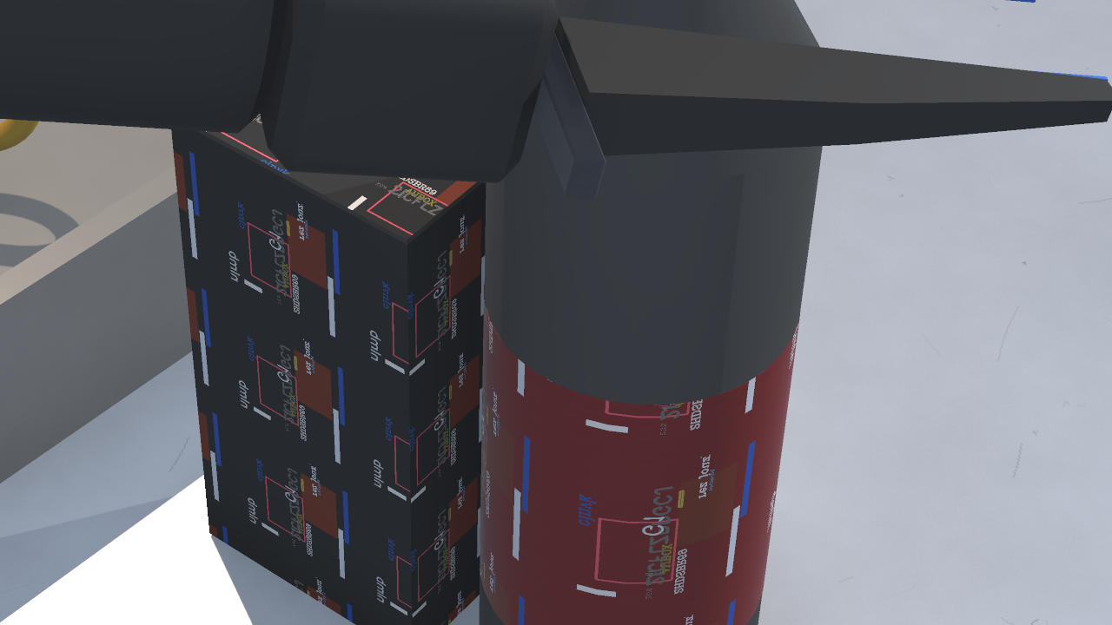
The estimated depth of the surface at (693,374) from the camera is 26.3 in.
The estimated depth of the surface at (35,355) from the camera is 32.9 in.
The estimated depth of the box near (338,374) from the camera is 29.1 in.
